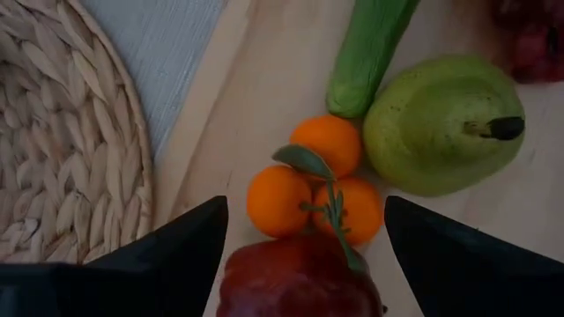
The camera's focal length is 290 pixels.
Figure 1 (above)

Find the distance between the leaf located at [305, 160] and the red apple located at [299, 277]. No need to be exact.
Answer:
62 mm
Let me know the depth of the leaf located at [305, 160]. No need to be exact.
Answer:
162 mm
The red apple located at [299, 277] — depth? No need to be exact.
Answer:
141 mm
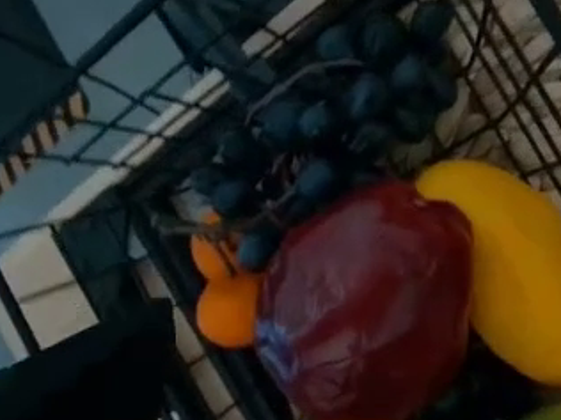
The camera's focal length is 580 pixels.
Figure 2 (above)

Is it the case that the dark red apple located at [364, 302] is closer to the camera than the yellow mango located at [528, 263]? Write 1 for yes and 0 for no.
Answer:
1
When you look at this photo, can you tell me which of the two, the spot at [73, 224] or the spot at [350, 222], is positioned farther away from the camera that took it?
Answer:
the spot at [73, 224]
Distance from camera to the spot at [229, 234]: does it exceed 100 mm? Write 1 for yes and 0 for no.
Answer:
1
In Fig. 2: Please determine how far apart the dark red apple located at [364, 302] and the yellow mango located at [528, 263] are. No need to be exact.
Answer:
74 mm
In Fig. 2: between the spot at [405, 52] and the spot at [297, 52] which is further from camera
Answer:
the spot at [297, 52]
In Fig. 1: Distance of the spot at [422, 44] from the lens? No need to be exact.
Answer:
195 mm
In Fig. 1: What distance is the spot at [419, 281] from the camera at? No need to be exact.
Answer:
85 mm
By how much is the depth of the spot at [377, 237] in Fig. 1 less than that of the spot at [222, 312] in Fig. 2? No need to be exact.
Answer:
68 mm
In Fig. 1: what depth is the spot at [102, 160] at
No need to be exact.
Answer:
200 mm
